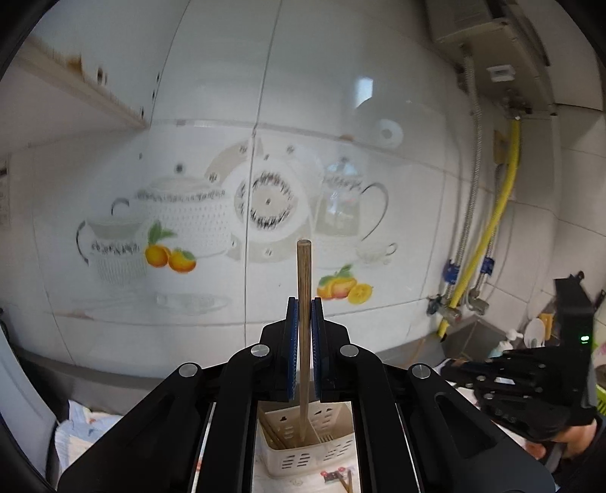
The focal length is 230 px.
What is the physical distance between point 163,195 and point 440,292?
20.57 inches

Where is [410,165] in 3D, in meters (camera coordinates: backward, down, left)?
(-0.324, -0.125, -0.164)

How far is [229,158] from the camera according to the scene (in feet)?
0.776

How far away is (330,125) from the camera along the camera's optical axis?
0.265 meters

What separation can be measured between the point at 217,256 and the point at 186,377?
21.3cm

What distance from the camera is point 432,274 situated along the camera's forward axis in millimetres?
413

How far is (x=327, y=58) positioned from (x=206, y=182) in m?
0.225

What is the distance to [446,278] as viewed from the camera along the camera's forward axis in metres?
0.408

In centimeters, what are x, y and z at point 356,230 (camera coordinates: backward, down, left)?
(-32.0, -2.1, -7.1)

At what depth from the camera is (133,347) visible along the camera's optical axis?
0.813 ft

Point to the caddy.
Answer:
(303,455)

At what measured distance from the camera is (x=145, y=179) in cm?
20.7

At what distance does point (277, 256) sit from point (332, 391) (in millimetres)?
229

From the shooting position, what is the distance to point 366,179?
30.3 cm

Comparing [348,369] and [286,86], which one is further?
[286,86]

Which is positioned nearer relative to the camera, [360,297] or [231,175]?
[231,175]

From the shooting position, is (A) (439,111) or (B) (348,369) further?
(A) (439,111)

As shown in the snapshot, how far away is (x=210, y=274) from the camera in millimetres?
265
